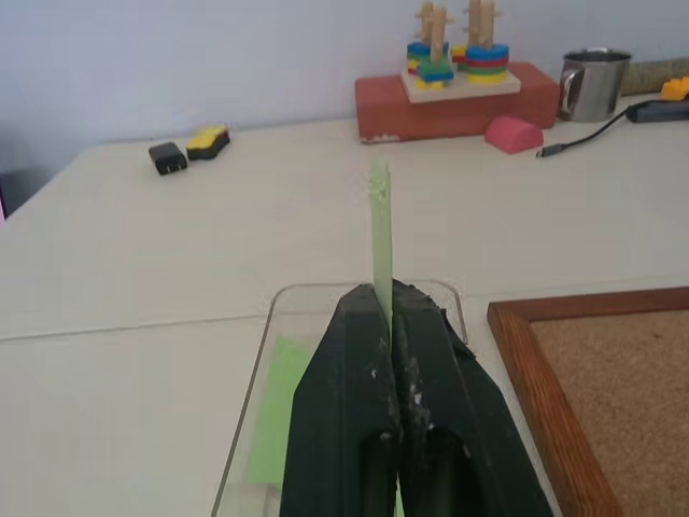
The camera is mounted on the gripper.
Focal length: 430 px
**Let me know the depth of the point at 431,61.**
512 mm

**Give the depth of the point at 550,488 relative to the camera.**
184 mm

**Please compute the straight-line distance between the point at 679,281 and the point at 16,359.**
477 mm

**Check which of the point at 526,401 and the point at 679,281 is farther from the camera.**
The point at 679,281

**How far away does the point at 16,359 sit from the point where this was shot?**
298 mm

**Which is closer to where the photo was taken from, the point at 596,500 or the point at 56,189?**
The point at 596,500

